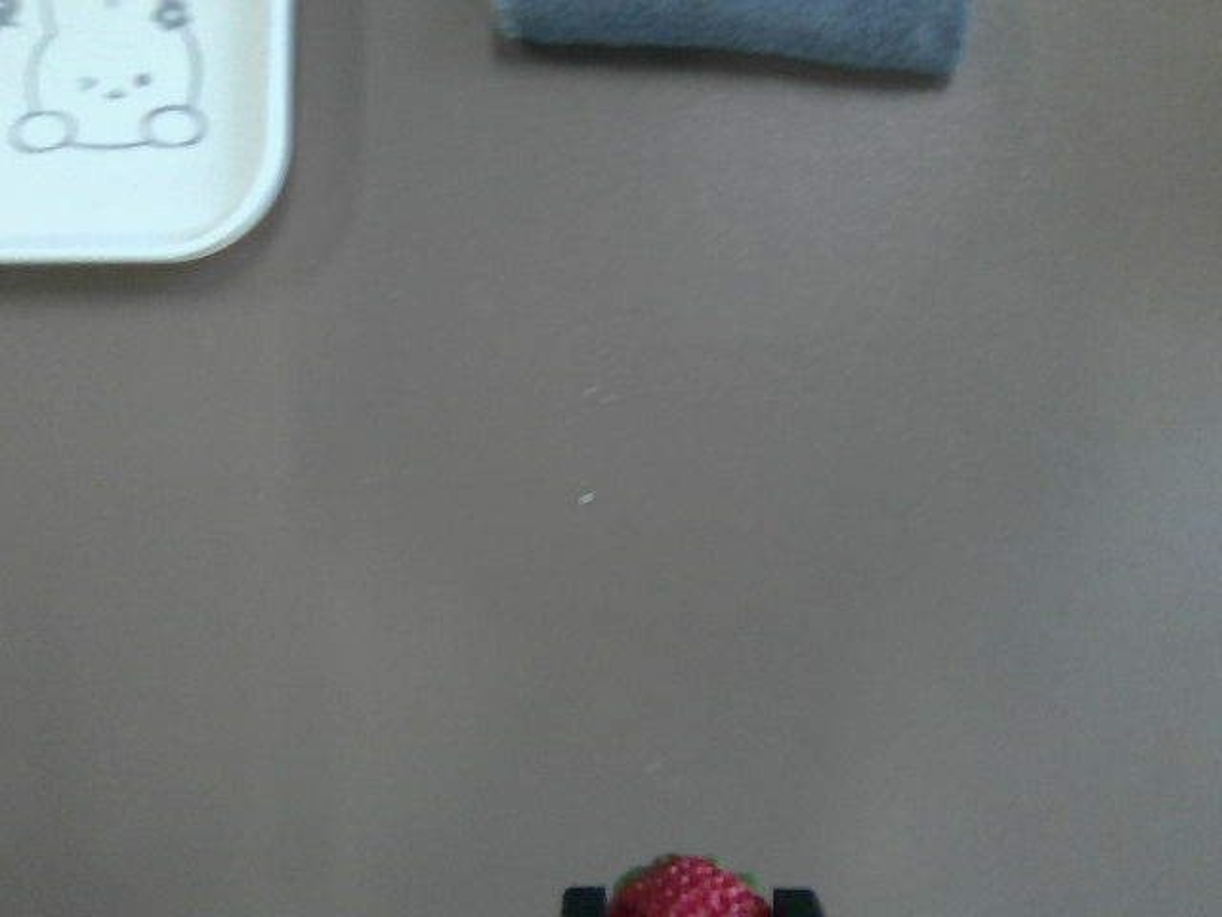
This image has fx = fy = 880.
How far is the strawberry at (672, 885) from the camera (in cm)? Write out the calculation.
Real size ≈ 2.1 cm
Edge pixels: (619, 885), (749, 885)
Apparent size = 749 - 619 = 130 px
Depth = focal length * real size / apparent size = 880 * 2.1 / 130 = 14.2 cm
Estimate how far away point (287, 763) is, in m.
0.24
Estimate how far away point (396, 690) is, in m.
0.24
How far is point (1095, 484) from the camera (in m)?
0.22
